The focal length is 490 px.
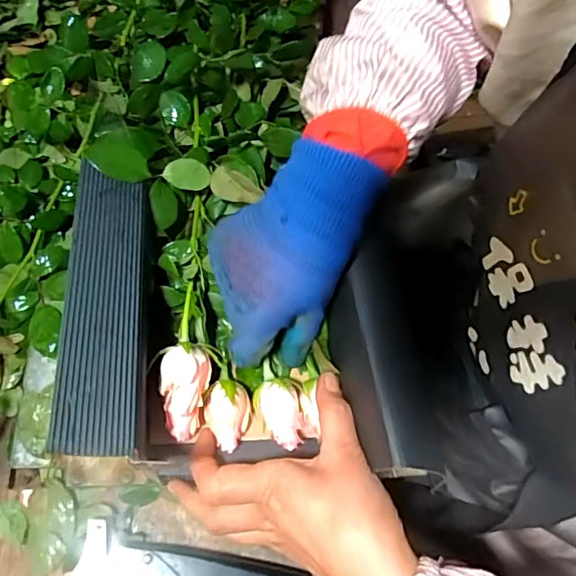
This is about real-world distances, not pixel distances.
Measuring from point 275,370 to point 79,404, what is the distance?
0.164 m

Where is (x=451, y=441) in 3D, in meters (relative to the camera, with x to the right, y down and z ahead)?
(0.113, 0.107, 0.405)

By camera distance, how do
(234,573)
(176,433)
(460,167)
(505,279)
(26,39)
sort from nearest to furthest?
1. (505,279)
2. (176,433)
3. (234,573)
4. (460,167)
5. (26,39)

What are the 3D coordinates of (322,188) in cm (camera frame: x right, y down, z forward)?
(1.9, -6.6, 31.7)

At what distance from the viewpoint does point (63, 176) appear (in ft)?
1.622

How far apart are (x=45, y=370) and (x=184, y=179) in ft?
0.759

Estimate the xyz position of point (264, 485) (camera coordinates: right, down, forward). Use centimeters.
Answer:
(-2.0, 12.4, 34.3)

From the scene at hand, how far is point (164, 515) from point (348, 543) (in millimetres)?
197

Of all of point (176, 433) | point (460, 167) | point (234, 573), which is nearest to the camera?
point (176, 433)

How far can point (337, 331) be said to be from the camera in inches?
15.12

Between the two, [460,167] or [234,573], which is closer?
[234,573]

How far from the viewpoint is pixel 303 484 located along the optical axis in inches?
13.18

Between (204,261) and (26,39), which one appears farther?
(26,39)

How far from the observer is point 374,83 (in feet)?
1.051

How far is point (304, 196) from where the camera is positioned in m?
0.319

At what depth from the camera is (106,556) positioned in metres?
0.403

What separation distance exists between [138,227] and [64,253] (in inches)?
8.01

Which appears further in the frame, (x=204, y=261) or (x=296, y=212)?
(x=204, y=261)

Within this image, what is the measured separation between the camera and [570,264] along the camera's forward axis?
0.258m

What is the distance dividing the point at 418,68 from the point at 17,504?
0.476 m

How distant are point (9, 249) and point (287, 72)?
373mm

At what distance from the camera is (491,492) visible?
0.402 m

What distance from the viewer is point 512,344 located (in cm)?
30.2
